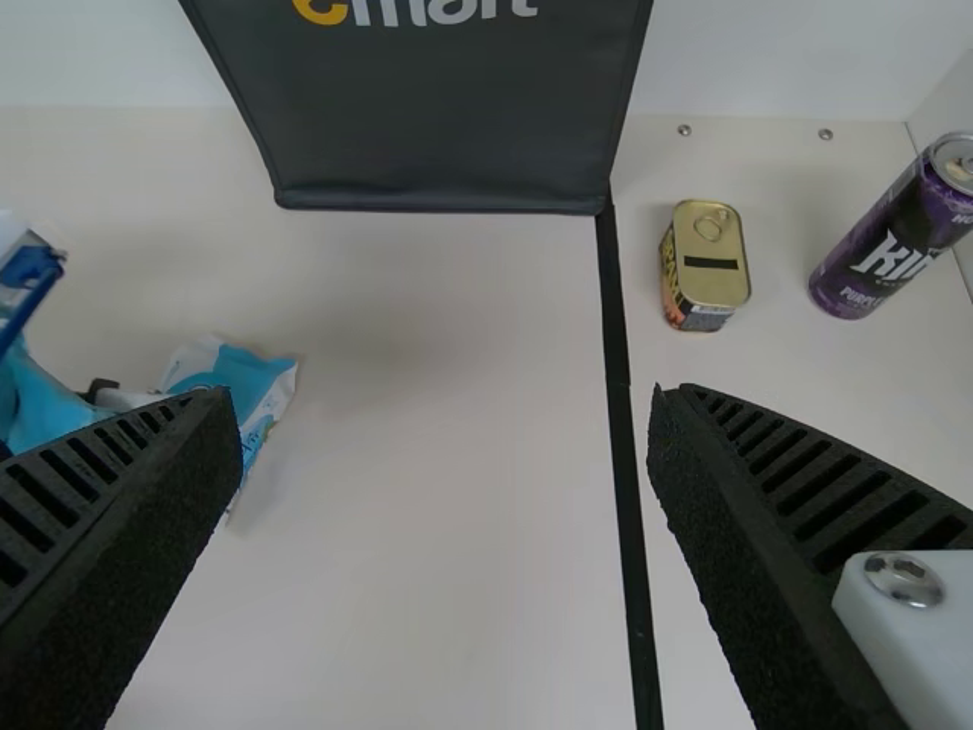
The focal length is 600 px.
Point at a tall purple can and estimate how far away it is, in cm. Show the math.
Location: (923, 213)
Edges: (879, 203), (934, 258)
Size in the image = sqrt((934 - 879)**2 + (258 - 203)**2) = 78 px
True size ~ 5.3 cm
Depth = focal length * true size / size in the image = 600 * 5.3 / 78 = 40.8 cm
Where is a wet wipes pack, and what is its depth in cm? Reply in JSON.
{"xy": [262, 384], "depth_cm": 41.9}
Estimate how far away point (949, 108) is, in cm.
55.6
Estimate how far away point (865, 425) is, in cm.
46.5
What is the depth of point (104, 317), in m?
0.494
